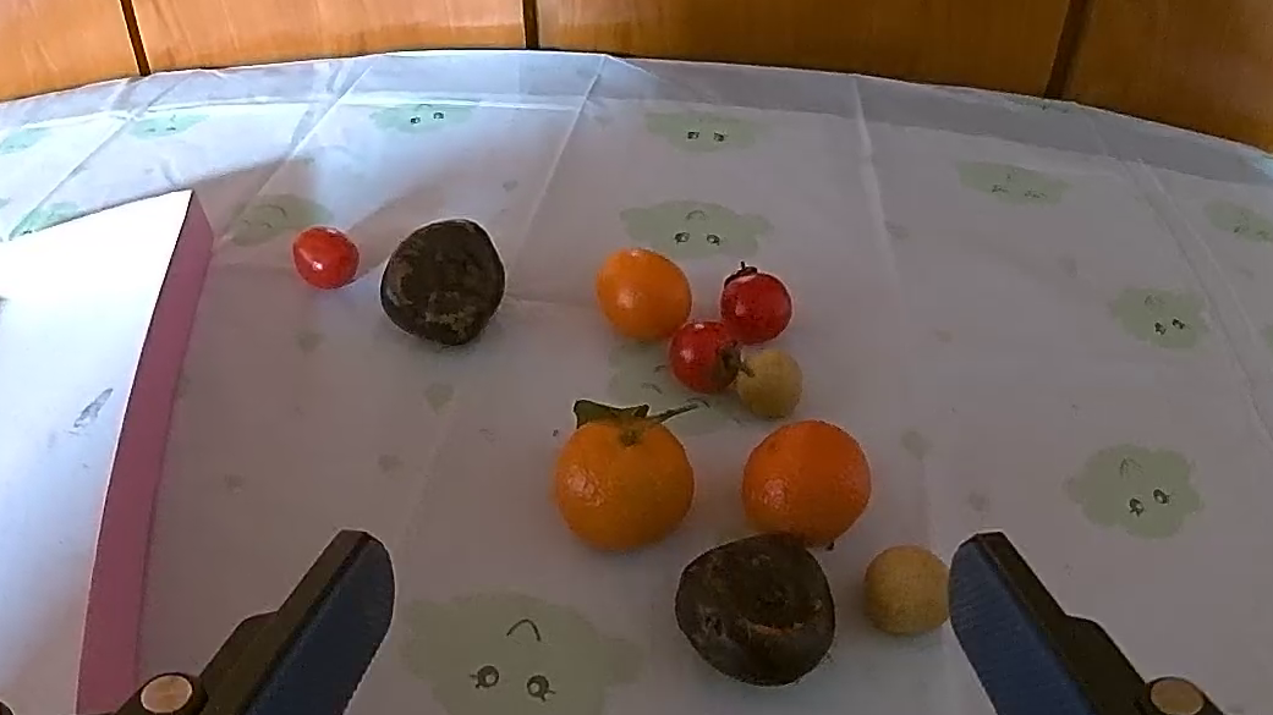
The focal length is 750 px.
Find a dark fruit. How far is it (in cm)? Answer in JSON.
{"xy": [756, 603], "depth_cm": 19.0}
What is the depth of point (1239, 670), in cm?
18.6
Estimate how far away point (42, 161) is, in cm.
41.5
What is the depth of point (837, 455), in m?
0.219
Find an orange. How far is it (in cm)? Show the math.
Location: (804, 482)
Endpoints: (746, 463), (869, 496)
Span in pixels = √((869 - 746)² + (496 - 463)²) = 127 px
True span ≈ 3.9 cm
Depth = focal length · true span / span in pixels = 750 · 3.9 / 127 = 23.0 cm
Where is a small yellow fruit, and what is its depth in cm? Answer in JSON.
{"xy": [905, 587], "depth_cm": 20.1}
